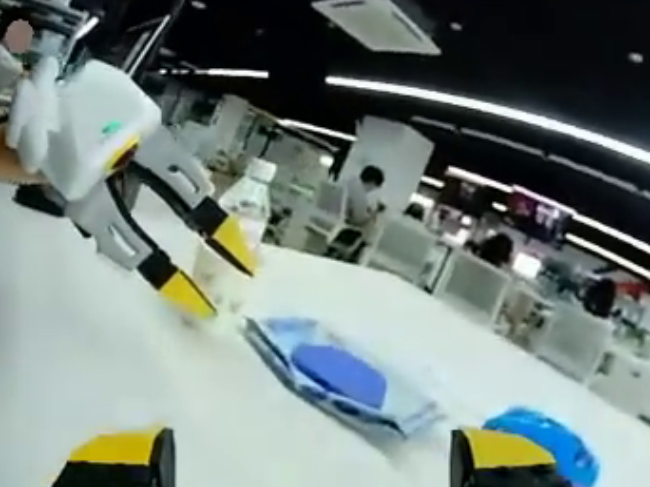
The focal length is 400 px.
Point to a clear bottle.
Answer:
[249,200]

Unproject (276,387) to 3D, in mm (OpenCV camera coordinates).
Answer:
(-42, 128, 343)

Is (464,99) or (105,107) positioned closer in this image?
(105,107)

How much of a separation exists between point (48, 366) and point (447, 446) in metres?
0.357

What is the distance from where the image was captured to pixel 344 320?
2.039ft

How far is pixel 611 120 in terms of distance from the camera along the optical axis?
331.7cm

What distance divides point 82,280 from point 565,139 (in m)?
5.192

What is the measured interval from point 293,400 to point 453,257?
2828mm

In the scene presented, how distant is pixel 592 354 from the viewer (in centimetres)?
236.1

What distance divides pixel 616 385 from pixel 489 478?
3.522 meters

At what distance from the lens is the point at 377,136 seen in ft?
16.890

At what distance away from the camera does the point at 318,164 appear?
17.051 feet

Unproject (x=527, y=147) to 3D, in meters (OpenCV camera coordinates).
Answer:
(2.659, -1.264, 4.744)

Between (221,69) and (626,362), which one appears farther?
(221,69)

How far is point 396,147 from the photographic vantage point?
504.9cm

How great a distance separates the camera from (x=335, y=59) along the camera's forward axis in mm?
5152

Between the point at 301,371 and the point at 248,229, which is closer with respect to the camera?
the point at 301,371

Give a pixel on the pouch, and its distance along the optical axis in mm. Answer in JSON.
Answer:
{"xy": [567, 451], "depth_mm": 281}

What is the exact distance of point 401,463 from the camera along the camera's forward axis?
296 millimetres
